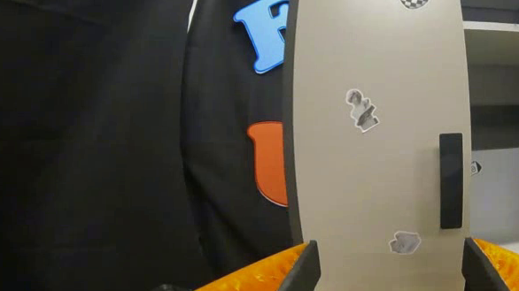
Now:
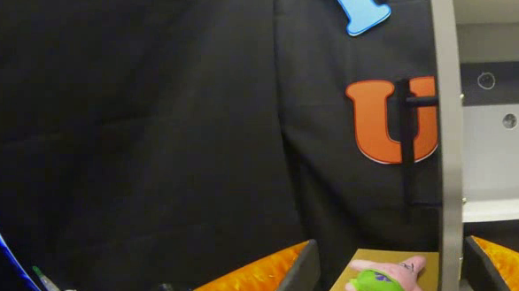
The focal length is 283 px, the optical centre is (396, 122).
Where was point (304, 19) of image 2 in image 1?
[215, 52]
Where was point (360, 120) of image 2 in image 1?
[259, 161]
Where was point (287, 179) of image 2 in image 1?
[193, 213]
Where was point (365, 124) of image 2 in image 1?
[264, 165]
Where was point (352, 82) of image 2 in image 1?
[254, 122]
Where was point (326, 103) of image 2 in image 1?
[228, 141]
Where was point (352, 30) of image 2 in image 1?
[258, 67]
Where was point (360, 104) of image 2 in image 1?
[259, 145]
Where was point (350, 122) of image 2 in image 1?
[250, 162]
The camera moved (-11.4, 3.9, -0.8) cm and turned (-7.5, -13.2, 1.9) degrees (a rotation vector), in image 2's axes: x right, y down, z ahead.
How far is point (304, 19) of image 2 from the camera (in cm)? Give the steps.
Match in image 1: (215, 52)
Lens distortion: too large to triangulate
Depth: about 88.2 cm
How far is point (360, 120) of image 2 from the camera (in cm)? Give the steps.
Match in image 1: (259, 161)
Lens distortion: too large to triangulate
Depth: about 89.2 cm
